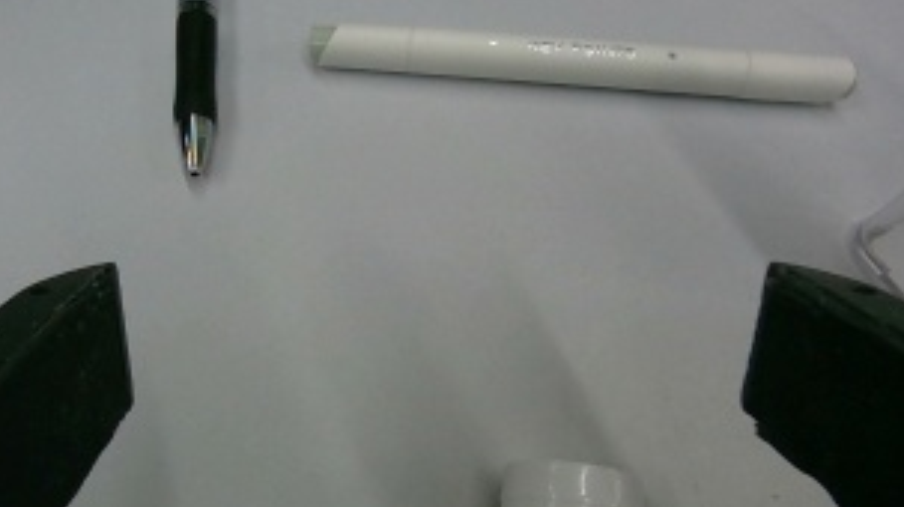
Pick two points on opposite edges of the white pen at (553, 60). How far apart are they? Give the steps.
True size ≈ 14.4 cm
Endpoints: (311, 44), (855, 82)
Size in pixels = sqrt((855 - 311)^2 + (82 - 44)^2) = 545 px
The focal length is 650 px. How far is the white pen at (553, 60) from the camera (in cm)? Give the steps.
Depth = focal length * true size / size in pixels = 650 * 14.4 / 545 = 17.2 cm
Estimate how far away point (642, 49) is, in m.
0.173
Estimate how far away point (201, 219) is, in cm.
17.0
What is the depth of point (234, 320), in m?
0.156
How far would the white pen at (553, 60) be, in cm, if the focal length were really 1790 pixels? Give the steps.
Depth = focal length * true size / size in pixels = 1790 * 14.4 / 545 = 47.3 cm
